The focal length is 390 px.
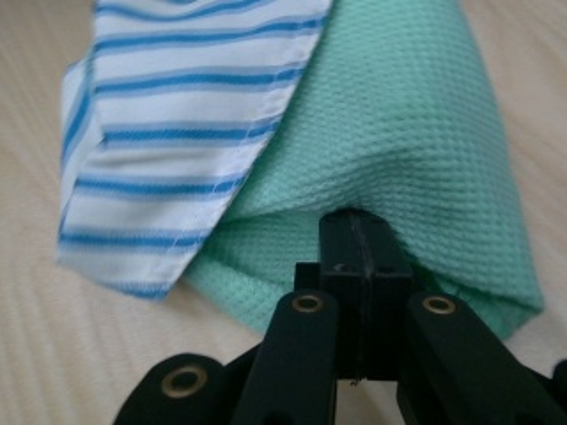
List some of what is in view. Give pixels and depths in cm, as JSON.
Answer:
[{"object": "green cloth", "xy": [413, 114], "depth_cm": 8.7}]

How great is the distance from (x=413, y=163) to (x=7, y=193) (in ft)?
0.452

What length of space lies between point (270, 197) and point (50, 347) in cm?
8.2

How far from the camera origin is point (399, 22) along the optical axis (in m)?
0.098

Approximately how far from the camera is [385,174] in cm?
8.9

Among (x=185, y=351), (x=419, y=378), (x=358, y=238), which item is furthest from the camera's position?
(x=185, y=351)

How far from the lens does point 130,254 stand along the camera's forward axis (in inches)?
4.53

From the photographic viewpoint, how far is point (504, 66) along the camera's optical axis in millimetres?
132

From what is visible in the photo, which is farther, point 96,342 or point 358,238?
point 96,342

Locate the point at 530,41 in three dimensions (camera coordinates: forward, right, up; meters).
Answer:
(0.135, 0.091, 0.063)

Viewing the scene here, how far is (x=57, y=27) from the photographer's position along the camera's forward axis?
0.172 m

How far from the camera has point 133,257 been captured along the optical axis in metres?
0.115

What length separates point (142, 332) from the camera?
0.374 ft

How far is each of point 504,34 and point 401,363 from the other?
130 millimetres

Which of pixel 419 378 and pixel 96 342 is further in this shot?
pixel 96 342

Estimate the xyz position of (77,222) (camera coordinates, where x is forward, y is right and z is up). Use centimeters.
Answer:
(11.6, -6.0, -0.3)

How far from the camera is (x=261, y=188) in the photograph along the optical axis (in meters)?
0.093
